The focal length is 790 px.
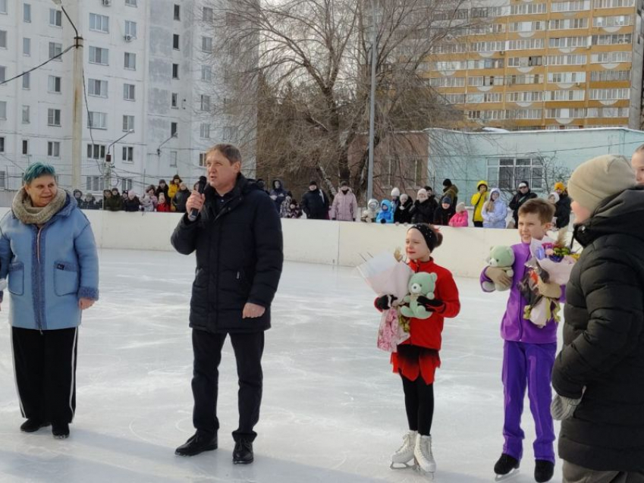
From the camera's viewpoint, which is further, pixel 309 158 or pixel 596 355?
pixel 309 158

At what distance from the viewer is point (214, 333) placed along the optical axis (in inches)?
148

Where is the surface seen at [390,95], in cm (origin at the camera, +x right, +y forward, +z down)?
(202, 2344, -433)

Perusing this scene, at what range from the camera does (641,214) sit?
2082mm

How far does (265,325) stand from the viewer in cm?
378

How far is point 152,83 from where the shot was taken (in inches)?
2040

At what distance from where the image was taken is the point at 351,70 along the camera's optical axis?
2394 centimetres

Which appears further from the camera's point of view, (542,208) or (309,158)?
(309,158)

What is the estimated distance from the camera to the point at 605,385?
2144mm

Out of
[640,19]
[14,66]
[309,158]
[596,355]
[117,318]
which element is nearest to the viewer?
[596,355]

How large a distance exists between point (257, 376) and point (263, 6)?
21960mm

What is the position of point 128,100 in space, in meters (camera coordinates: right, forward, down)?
(-12.44, 50.94, -9.07)

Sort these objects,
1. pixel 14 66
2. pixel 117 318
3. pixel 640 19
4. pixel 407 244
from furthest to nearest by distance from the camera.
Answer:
pixel 640 19 > pixel 14 66 > pixel 117 318 > pixel 407 244

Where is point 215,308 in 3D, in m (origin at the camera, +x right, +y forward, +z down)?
(-0.50, 3.73, 0.32)

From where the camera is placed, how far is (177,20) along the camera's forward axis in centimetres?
5344

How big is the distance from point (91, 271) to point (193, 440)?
40.9 inches

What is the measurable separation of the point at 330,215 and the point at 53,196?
12.5m

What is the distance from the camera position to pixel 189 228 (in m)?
3.79

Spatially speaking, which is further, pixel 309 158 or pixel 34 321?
pixel 309 158

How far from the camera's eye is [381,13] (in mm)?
23421

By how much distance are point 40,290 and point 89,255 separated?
297 mm

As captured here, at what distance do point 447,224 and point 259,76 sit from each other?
1170 cm

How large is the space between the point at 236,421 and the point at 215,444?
506mm
